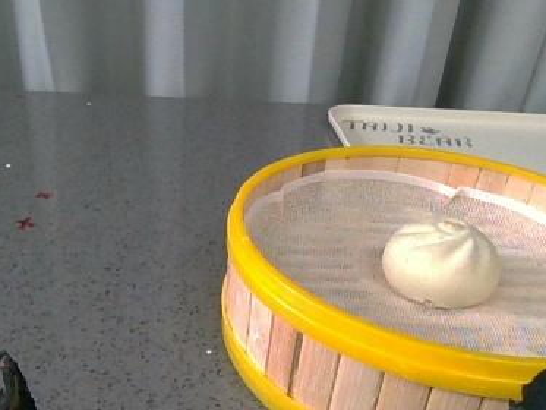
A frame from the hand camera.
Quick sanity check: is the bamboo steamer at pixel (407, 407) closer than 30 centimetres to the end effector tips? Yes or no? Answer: Yes.
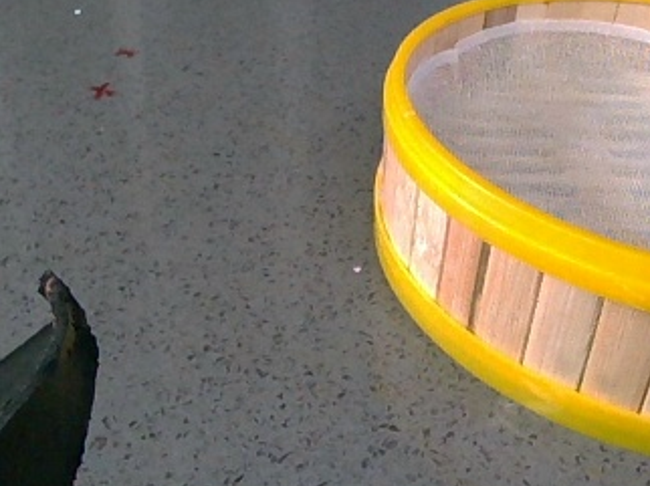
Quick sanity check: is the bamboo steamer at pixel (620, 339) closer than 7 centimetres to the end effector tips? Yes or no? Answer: No.
